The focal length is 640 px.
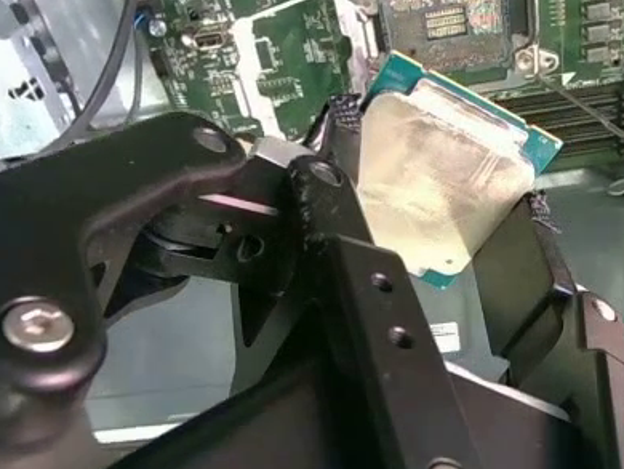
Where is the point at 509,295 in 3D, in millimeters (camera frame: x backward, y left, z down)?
(-133, -43, 13)

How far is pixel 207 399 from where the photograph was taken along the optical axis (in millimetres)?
254

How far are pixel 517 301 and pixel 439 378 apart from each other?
6.2cm

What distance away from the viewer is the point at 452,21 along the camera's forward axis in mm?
284

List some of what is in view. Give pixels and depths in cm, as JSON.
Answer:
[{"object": "thin locking lever", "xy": [584, 112], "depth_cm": 30.3}, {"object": "cpu", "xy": [442, 181], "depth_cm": 14.2}]

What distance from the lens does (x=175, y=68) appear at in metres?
0.320

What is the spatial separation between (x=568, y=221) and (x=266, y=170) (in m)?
0.229

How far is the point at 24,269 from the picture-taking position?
7.0cm

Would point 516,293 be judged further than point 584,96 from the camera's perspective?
No

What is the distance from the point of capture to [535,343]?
0.389ft

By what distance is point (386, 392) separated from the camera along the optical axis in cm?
6.8

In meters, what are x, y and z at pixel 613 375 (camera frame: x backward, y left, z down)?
(-0.092, -0.045, 0.021)

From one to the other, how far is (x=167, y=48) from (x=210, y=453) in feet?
0.921

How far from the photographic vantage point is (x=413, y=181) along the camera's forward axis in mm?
144

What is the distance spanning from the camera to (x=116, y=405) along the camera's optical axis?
0.869 feet

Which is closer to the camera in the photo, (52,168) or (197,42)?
(52,168)

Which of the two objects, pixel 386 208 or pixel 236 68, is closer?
pixel 386 208
